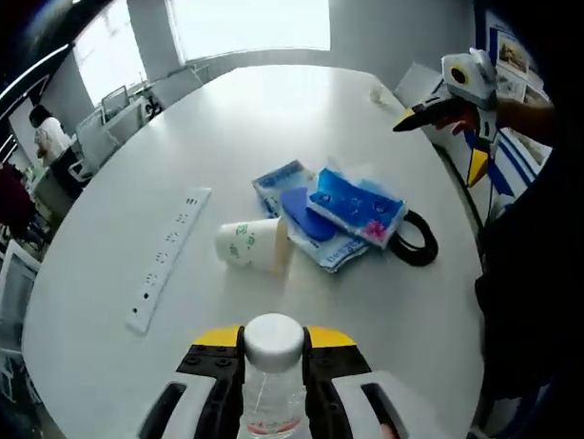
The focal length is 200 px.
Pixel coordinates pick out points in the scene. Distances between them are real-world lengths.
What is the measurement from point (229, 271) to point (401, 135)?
604 mm

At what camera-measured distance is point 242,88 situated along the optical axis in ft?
2.869

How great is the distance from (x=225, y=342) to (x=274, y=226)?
6.93 inches

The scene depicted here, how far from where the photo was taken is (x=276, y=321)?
9.5 cm

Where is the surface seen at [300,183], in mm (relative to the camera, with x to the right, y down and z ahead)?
(15, -66, 365)

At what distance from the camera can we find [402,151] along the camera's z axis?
46.5cm

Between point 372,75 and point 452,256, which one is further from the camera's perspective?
point 372,75

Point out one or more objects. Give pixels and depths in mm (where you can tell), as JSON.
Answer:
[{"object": "black cable coil", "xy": [414, 240]}, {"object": "paper cup", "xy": [253, 246], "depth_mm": 245}, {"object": "white power strip", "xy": [166, 259], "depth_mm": 295}, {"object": "clear water bottle", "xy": [272, 390]}]

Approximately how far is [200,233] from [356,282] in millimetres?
265

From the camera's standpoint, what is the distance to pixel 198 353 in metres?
0.067

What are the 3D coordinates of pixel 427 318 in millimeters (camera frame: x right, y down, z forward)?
(203, 140, 222)

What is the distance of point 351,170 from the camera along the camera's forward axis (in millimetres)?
410

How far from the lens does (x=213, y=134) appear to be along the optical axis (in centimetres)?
54.4

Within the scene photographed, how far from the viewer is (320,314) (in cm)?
24.2

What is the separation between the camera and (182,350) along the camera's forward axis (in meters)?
0.206

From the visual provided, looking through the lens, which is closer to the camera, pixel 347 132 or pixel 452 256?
pixel 452 256

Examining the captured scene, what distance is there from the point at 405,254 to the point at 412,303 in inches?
3.04

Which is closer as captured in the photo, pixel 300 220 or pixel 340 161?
pixel 300 220
